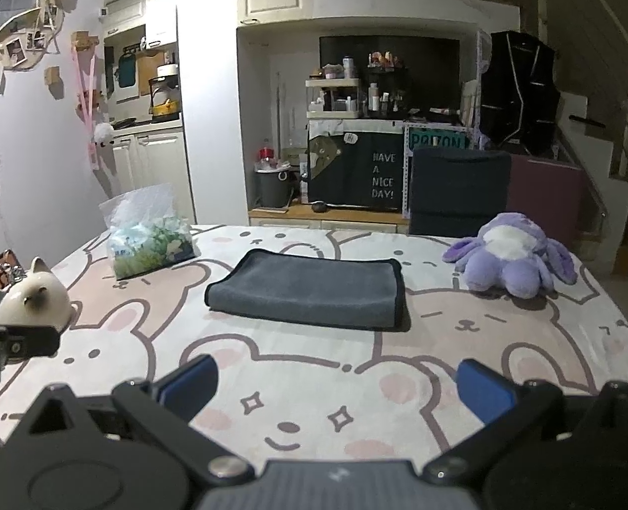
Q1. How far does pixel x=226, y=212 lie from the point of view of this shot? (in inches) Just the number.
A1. 99.3

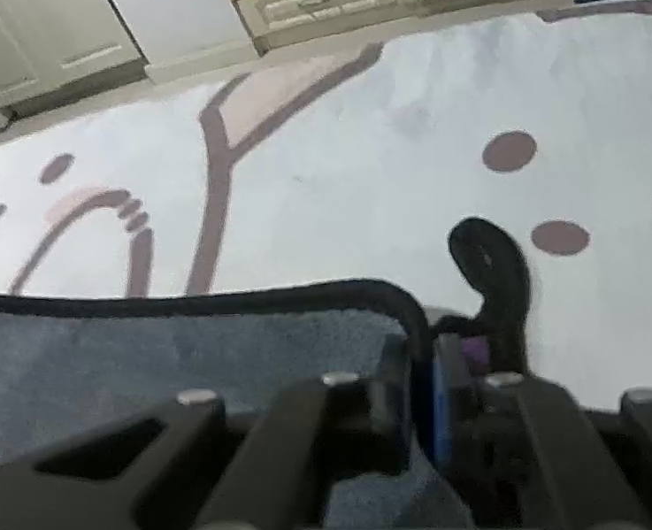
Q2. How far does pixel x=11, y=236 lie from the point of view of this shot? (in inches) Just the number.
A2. 13.1

